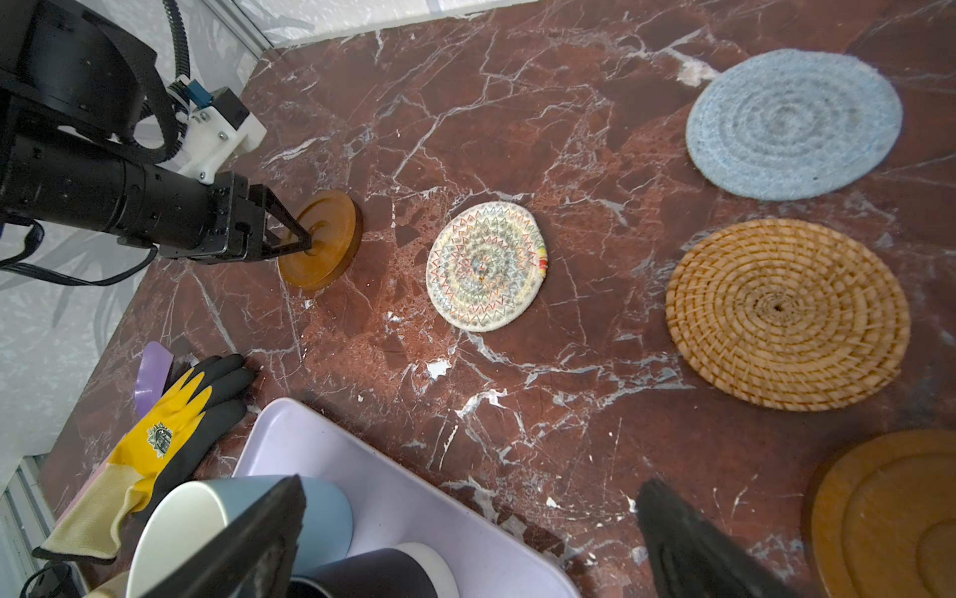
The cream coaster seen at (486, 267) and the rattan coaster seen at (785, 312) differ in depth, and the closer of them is the rattan coaster.
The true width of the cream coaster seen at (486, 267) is 0.103 metres.
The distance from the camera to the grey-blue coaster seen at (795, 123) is 0.217 metres.
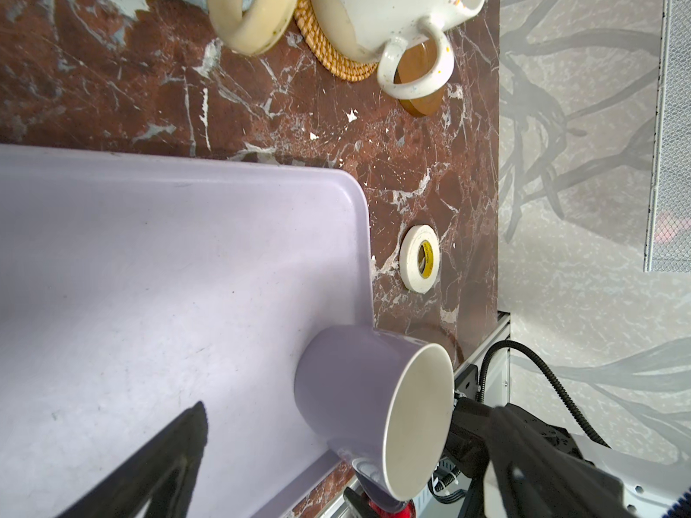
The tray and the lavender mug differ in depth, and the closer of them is the tray.
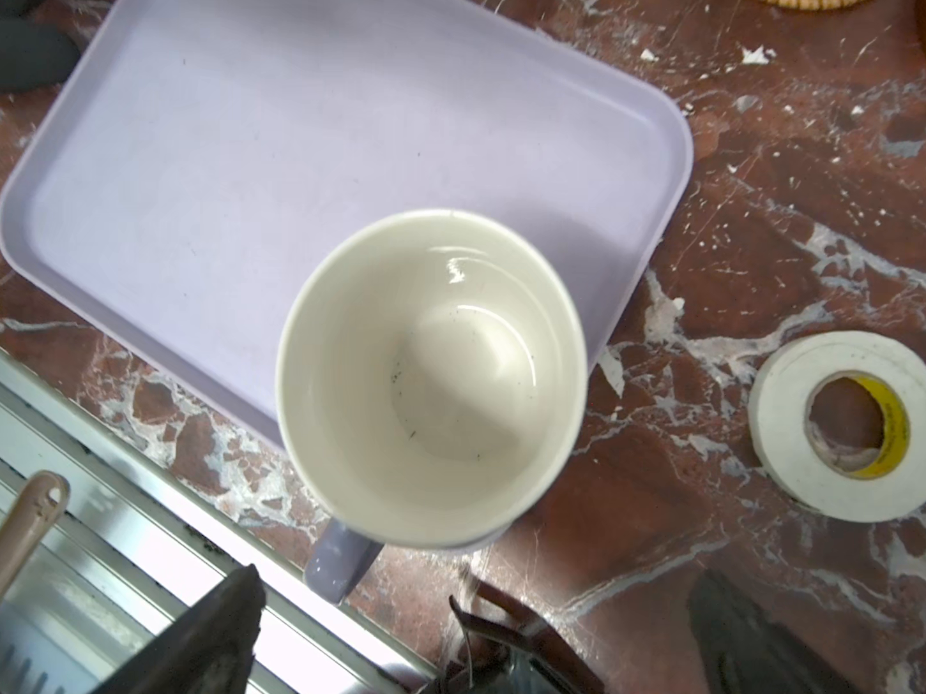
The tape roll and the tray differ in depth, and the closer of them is the tape roll.
